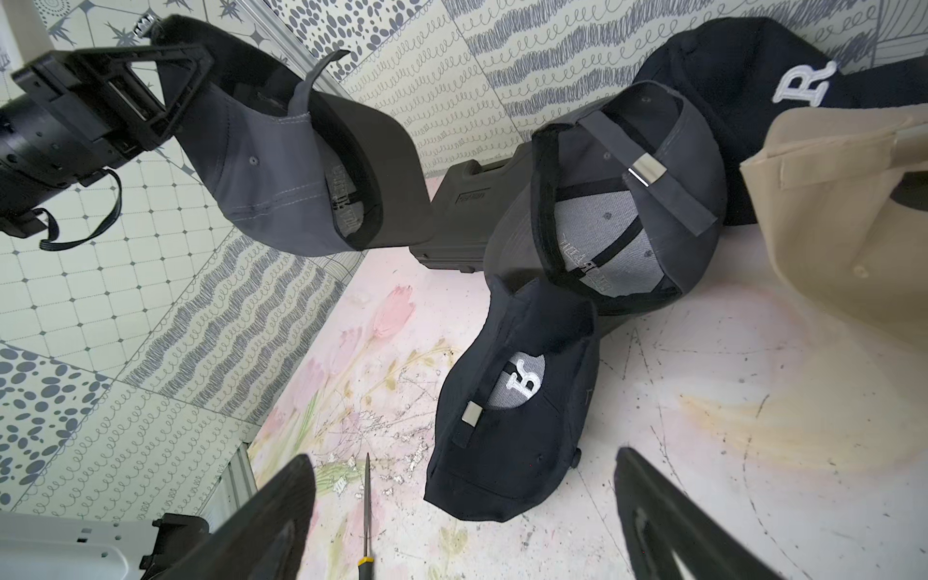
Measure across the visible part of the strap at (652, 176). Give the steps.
Real size ≈ 12.5 cm
Endpoints: (588, 114), (707, 228)
Apparent size = √((707 − 588)² + (228 − 114)²) = 165 px
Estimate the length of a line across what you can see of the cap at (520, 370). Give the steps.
Real size ≈ 20.6 cm
Endpoints: (489, 519), (540, 279)
Apparent size = √((540 − 489)² + (519 − 279)²) = 245 px
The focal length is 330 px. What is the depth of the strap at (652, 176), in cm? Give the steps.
Distance = focal length × real size / apparent size = 330 × 12.5 / 165 = 25.0 cm
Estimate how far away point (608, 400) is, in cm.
30.2
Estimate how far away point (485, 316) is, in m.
0.453
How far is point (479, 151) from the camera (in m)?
0.700
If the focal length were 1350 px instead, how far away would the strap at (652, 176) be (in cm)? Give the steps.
Distance = focal length × real size / apparent size = 1350 × 12.5 / 165 = 102.3 cm
